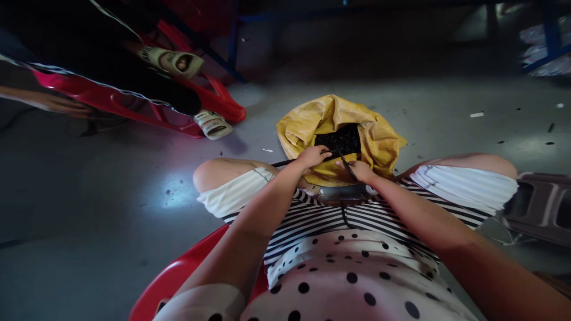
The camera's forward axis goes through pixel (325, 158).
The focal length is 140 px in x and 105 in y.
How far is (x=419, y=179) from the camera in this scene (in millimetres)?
356

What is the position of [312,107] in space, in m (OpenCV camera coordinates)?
(-0.056, -0.283, 0.592)

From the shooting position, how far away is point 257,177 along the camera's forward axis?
13.68 inches

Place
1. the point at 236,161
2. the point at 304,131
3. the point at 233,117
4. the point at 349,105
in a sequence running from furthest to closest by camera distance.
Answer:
the point at 233,117 > the point at 304,131 > the point at 349,105 > the point at 236,161

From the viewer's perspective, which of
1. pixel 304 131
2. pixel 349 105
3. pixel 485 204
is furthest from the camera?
pixel 304 131

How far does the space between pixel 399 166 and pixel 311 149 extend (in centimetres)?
63.4

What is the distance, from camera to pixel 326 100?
0.519 m

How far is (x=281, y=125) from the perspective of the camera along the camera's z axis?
668 mm

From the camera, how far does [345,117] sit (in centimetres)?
52.4

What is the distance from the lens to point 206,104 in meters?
0.680

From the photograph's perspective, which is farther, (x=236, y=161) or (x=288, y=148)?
(x=288, y=148)

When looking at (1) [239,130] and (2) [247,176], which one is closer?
(2) [247,176]

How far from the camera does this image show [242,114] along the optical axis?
0.903 metres

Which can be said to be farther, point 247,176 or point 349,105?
point 349,105

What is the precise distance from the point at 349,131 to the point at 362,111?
187mm

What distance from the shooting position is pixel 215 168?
0.334 m

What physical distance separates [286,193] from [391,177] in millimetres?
375

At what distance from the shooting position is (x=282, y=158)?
2.894ft

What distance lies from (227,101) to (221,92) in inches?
3.14

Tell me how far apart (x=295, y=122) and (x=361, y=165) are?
0.394 m

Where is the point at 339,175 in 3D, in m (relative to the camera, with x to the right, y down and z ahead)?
(0.053, 0.083, 0.550)

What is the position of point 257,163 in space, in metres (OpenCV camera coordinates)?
(-0.212, 0.017, 0.438)

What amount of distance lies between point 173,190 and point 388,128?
54.22 inches
